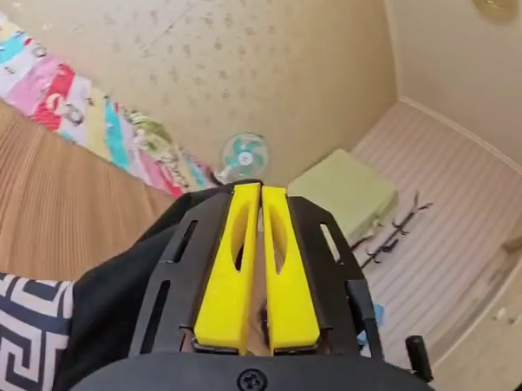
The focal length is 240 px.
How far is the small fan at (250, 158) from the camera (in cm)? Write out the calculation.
Actual size ≈ 35.4 cm
Edge pixels: (221, 158), (267, 158)
Size in pixels = 267 - 221 = 46 px
Depth = focal length * actual size / size in pixels = 240 * 35.4 / 46 = 184.7 cm
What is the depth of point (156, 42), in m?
1.25
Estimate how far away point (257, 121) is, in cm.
204.2
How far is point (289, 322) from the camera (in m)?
0.07
